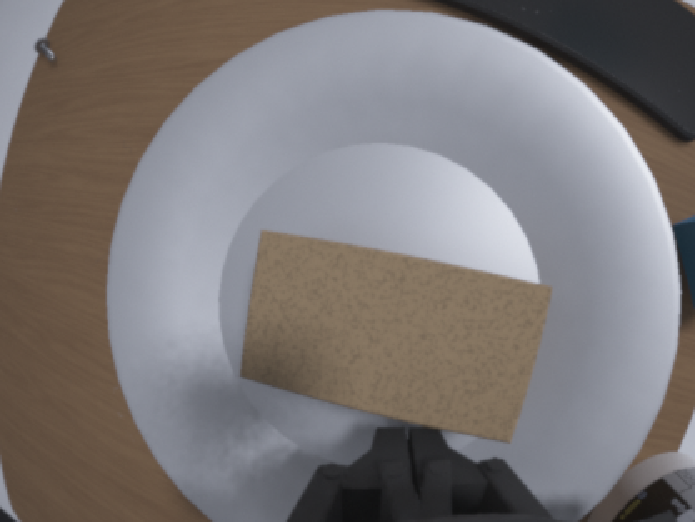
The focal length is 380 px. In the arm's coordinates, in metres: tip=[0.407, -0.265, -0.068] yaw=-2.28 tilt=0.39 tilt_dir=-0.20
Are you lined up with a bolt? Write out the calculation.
Bolt: pixel (42, 47)
Spot straight below the gripper: (409, 427)
Error right in the image ≈ -0.230 m
Error up in the image ≈ 0.215 m
Image right, in the arm's axes = (cos(yaw), sin(yaw)) = (cos(-2.28), sin(-2.28)) = (-0.651, -0.759)
Image up, in the arm's axes = (-sin(yaw), cos(yaw)) = (0.759, -0.651)
Move = error right × image right + error up × image up = -0.230 × (-0.651, -0.759) + 0.215 × (0.759, -0.651) = (0.313, 0.035) m
New position = tip + move = (0.407, -0.265) + (0.313, 0.035) = (0.720, -0.230) m
Distance to move = √(0.313² + 0.035²) = 0.315 m
Lined up (within 0.02 m)? 0.315 ≥ 0.02, so no
